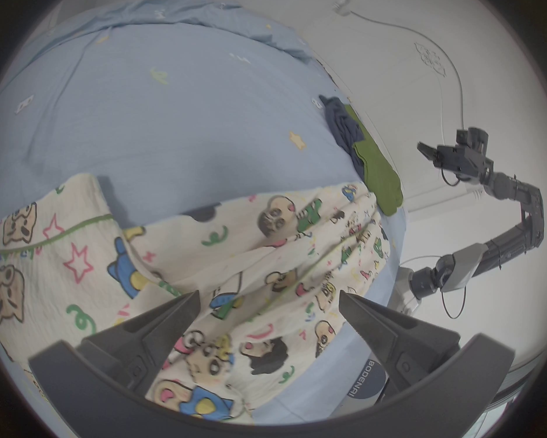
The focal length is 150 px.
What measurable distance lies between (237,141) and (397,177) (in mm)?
526

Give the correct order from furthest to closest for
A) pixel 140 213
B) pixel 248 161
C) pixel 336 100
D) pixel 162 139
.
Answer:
1. pixel 336 100
2. pixel 248 161
3. pixel 162 139
4. pixel 140 213

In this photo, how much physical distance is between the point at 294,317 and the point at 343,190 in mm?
204

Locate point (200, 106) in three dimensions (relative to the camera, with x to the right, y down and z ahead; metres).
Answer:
(-0.086, -0.136, 0.145)

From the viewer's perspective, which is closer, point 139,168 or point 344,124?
point 139,168

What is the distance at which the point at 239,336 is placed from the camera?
74 mm

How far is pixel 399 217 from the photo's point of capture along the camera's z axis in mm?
548

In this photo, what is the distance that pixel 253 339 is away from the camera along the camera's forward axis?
0.077 meters

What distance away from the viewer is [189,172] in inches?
4.80

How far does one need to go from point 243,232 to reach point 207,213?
0.105ft

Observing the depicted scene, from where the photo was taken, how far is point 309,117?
11.38 inches

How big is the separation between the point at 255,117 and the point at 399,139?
83.0 centimetres

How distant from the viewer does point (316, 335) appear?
138 mm

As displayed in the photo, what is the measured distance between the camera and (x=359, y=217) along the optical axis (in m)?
0.240

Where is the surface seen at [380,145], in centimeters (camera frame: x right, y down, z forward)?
(57.7, -39.7, 67.1)

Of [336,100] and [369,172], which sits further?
[336,100]

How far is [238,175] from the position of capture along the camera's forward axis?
0.151 metres

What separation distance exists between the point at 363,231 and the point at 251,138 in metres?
0.235

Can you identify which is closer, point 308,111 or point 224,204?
point 224,204

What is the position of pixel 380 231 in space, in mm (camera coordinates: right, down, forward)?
(240, 27, 297)

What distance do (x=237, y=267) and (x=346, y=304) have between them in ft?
0.250

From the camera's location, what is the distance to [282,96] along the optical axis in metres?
0.257

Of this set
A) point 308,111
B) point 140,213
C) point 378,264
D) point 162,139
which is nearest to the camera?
point 140,213
